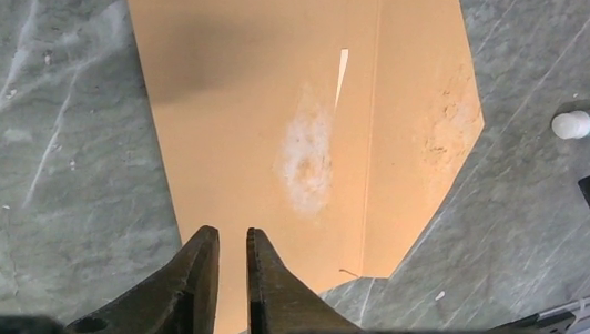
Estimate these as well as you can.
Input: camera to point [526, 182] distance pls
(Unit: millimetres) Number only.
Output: 385
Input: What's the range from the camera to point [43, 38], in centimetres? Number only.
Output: 15.4
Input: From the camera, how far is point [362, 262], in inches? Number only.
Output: 12.3
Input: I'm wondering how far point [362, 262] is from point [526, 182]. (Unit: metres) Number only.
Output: 0.161
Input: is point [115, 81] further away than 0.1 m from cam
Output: Yes.
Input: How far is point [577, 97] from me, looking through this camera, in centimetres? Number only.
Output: 36.2
